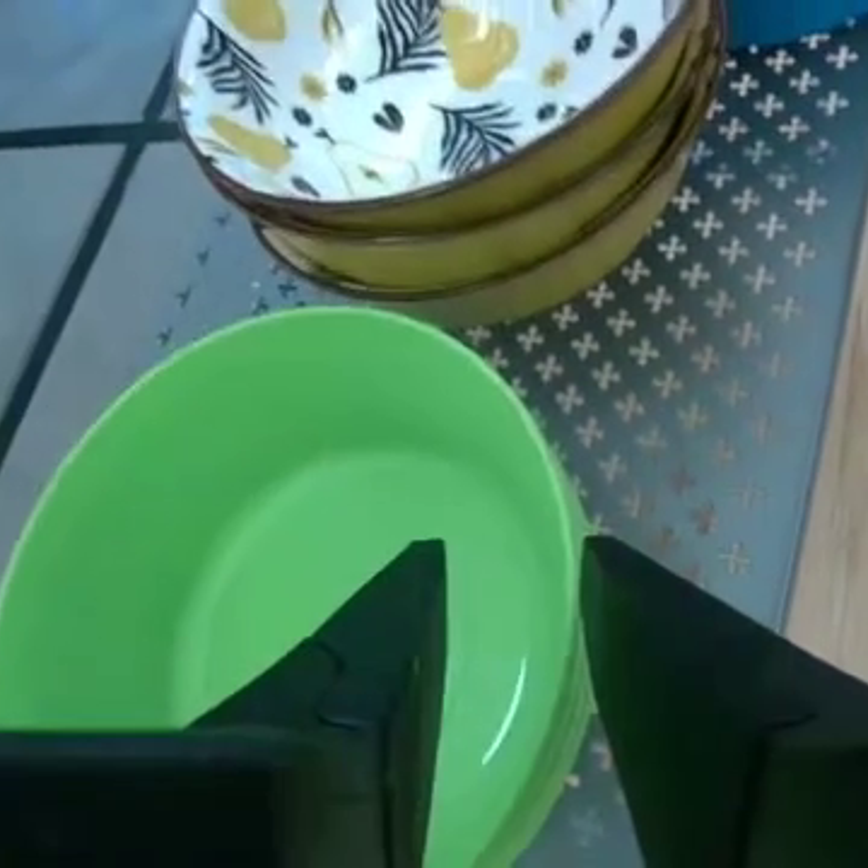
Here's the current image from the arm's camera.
In the plane at right angles to the fingers, the tool must move to align with the bowl at (399, 116) by 24 mm to the left and 66 mm up.
From the viewpoint of this photo, the bowl at (399, 116) is 212 mm away.
